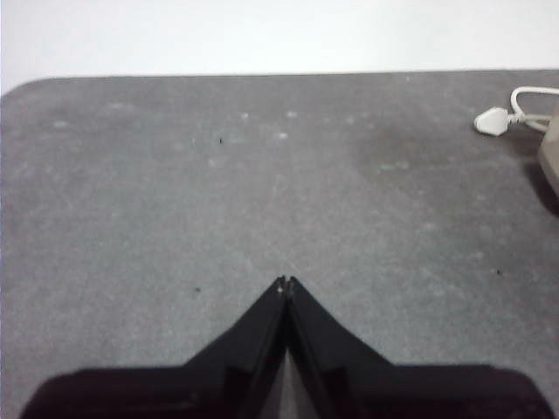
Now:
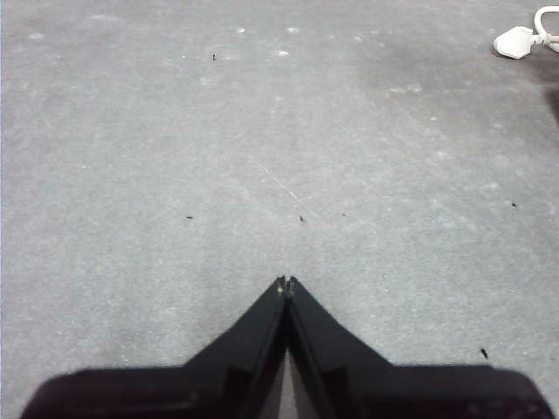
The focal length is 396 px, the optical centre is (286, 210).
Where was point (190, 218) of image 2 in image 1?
[198, 290]
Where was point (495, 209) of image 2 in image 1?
[482, 277]
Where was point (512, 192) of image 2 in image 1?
[497, 261]
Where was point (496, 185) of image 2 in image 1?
[481, 254]
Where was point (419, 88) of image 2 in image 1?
[407, 165]
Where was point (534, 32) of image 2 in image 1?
[511, 111]
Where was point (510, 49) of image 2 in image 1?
[489, 127]
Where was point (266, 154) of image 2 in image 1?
[268, 228]
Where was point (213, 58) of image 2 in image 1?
[220, 141]
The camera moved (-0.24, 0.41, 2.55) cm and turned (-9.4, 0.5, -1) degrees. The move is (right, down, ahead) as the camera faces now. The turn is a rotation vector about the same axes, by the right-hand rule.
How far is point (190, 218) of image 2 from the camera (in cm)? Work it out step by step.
In image 1: (198, 290)
Lens distortion: small
Without the rotation = (198, 290) rotated by (9.4, -0.5, 1) degrees = (195, 223)
Parallax in x = 195 - 190 = 5 px, too small to triangulate
Depth by eye ≈ 25.4 cm
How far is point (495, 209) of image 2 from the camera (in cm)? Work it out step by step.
In image 1: (482, 277)
Lens distortion: small
Without the rotation = (482, 277) rotated by (9.4, -0.5, 1) degrees = (474, 215)
Parallax in x = 474 - 495 = -21 px
Pixels from centre = 474 - 286 = 188 px
Depth = (focal length · move right - pixels from centre · move ahead) / parallax = (396 · (-0.24) - 188 · 2.55) / (-21) = (-95.04 - 479.4) / (-21) = -574.44 / (-21) = 27.4 cm
